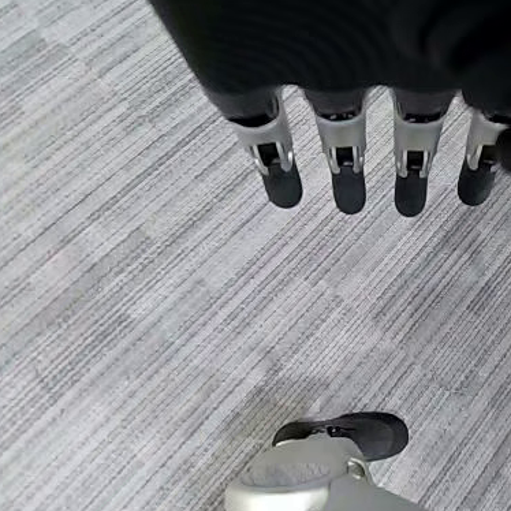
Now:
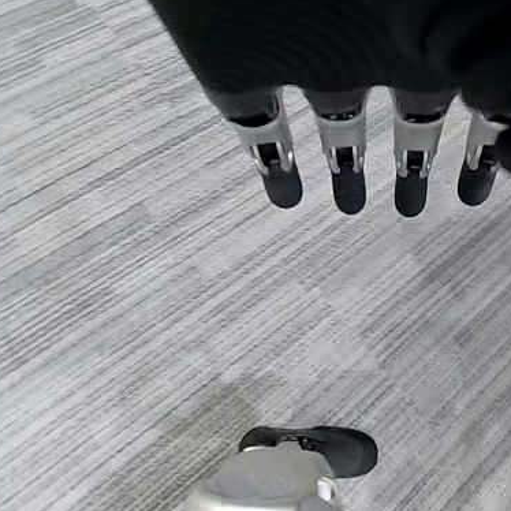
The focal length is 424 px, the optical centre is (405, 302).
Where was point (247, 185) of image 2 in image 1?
[238, 191]
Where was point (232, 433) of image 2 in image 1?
[264, 433]
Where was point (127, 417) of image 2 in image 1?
[163, 433]
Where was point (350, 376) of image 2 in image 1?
[369, 361]
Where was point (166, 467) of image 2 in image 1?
[207, 475]
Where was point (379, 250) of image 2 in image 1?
[377, 233]
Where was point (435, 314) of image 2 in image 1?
[445, 287]
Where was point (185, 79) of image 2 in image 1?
[160, 98]
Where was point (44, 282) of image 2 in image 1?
[63, 319]
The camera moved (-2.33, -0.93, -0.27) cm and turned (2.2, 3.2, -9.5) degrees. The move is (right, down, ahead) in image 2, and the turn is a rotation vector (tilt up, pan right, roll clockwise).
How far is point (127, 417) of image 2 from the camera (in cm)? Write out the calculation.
Same point in image 1: (163, 433)
Lens distortion: small
With the camera's turn undone = (163, 433) rotated by (-2.2, -3.2, 9.5) degrees = (107, 410)
Parallax in x = 107 - 127 = -20 px
Pixels from centre = 107 - 405 = -298 px
Depth = (focal length * move right - pixels from centre * move ahead) / parallax = (424 * (-2.33) - (-298) * (-0.27)) / (-20) = (-987.92 - 80.46) / (-20) = -1068.38 / (-20) = 53.4 cm
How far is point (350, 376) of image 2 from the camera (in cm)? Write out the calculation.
Same point in image 1: (369, 361)
Lens distortion: small
With the camera's turn undone = (369, 361) rotated by (-2.2, -3.2, 9.5) degrees = (334, 369)
Parallax in x = 334 - 350 = -16 px
Pixels from centre = 334 - 405 = -71 px
Depth = (focal length * move right - pixels from centre * move ahead) / parallax = (424 * (-2.33) - (-71) * (-0.27)) / (-16) = (-987.92 - 19.17) / (-16) = -1007.09 / (-16) = 62.9 cm
